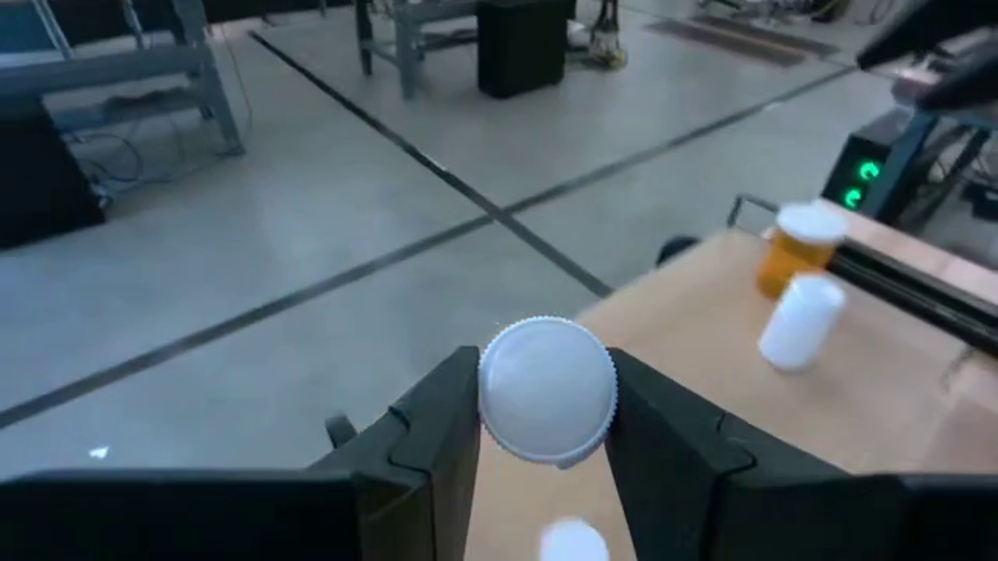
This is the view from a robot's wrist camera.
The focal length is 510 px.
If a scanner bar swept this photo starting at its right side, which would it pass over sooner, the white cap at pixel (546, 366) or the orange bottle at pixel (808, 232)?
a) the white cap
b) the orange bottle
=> b
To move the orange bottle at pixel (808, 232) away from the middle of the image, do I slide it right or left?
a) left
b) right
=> b
